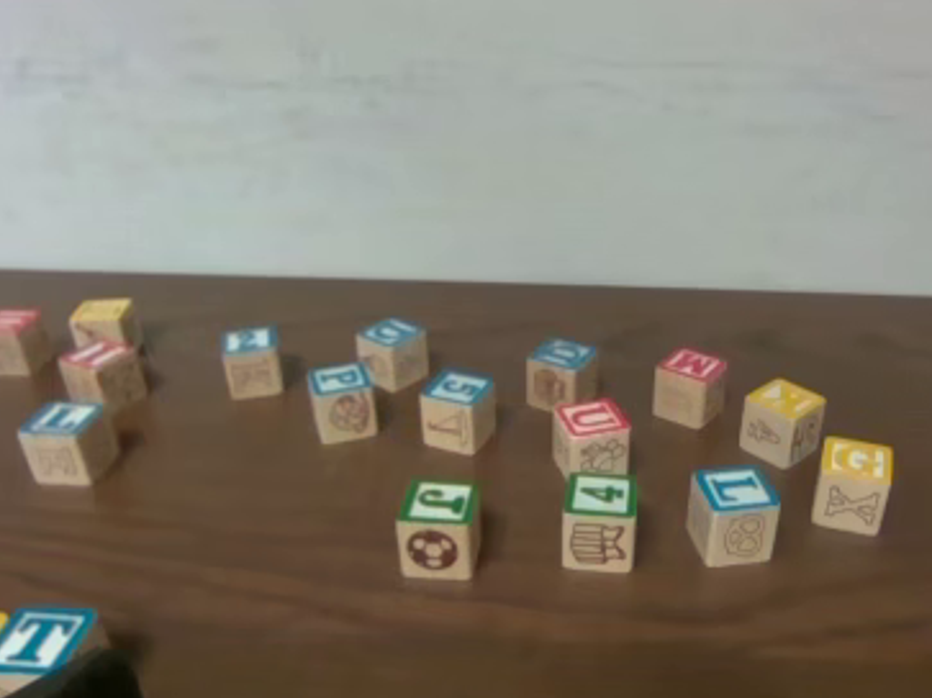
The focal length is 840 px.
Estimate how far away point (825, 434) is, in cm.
45.3
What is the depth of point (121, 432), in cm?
45.1
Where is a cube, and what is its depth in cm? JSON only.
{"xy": [460, 399], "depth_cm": 42.0}
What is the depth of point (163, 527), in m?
0.383
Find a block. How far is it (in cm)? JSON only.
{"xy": [735, 511], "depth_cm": 34.6}
